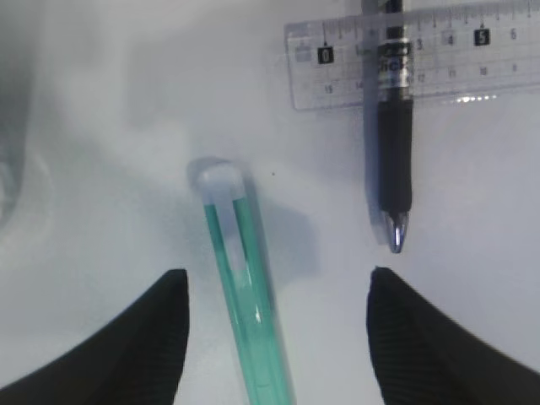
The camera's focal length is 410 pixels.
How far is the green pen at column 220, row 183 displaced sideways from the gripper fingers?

Close to 2.0 cm to the left.

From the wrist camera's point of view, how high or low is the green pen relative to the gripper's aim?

I'd say 2.2 cm up.

